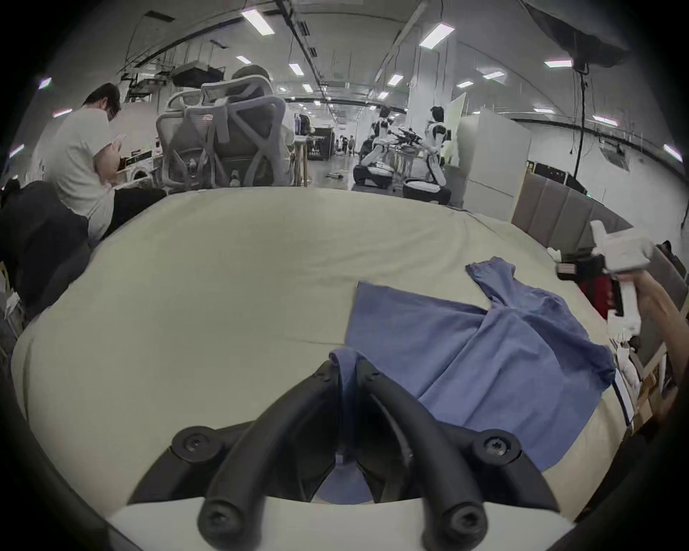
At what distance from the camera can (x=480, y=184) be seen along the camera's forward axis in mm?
2454

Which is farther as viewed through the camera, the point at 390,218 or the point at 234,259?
the point at 390,218

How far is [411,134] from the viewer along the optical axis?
218.3 cm

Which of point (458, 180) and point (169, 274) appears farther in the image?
point (458, 180)

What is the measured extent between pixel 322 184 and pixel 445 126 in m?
2.21

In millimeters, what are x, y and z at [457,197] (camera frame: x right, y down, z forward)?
(1810, -1279, 2840)

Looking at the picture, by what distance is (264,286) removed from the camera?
0.29 m

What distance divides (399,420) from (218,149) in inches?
46.47

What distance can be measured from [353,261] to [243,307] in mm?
207

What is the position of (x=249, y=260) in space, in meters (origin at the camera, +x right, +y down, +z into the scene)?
(-0.176, -0.029, 0.348)

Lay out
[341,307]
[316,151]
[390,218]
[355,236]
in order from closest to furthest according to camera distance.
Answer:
[341,307], [355,236], [390,218], [316,151]

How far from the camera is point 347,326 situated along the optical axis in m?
0.25

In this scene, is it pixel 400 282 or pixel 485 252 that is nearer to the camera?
pixel 400 282

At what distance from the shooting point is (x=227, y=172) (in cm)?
85.3

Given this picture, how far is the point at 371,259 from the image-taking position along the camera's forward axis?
15.25 inches

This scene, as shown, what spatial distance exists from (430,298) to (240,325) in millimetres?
273

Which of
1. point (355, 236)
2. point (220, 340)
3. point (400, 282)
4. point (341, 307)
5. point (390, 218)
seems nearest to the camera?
point (220, 340)

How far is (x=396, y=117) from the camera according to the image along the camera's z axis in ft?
17.44

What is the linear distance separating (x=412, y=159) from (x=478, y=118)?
4.743 ft

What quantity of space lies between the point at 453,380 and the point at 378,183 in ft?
11.96

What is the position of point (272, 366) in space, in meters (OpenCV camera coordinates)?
(-0.076, 0.095, 0.193)

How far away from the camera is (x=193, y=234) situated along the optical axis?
42.4 cm

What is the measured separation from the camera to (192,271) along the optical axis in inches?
11.99
